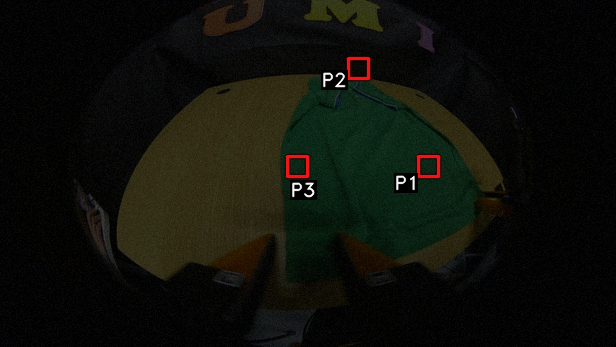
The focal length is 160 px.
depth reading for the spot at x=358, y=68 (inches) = 19.1
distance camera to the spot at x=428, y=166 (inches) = 7.5
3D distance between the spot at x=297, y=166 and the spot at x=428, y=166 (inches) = 8.1
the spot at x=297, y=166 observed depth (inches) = 7.5
